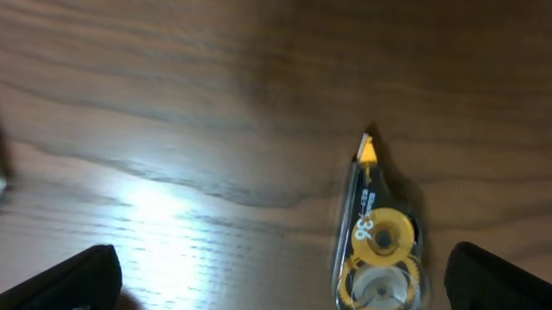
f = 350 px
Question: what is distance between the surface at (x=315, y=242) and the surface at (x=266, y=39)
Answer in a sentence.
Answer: The Euclidean distance from the surface at (x=315, y=242) to the surface at (x=266, y=39) measures 10.0 centimeters.

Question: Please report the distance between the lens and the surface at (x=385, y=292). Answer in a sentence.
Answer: Relative to the camera, the surface at (x=385, y=292) sits at a depth of 17.0 centimeters.

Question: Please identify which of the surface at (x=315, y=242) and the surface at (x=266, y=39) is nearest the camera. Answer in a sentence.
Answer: Between the surface at (x=315, y=242) and the surface at (x=266, y=39), the one more in the foreground is the surface at (x=266, y=39).

